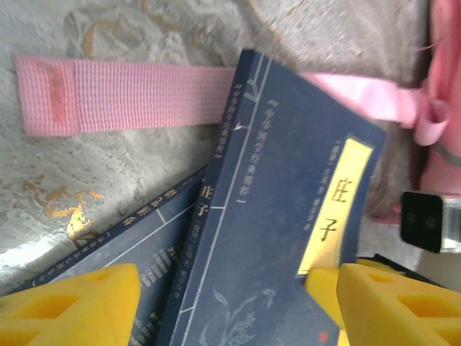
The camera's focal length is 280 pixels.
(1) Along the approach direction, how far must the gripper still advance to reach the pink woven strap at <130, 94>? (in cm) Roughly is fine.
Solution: 4 cm
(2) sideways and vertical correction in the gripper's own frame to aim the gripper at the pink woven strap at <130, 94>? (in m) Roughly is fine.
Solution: 0.04 m to the left, then 0.05 m up
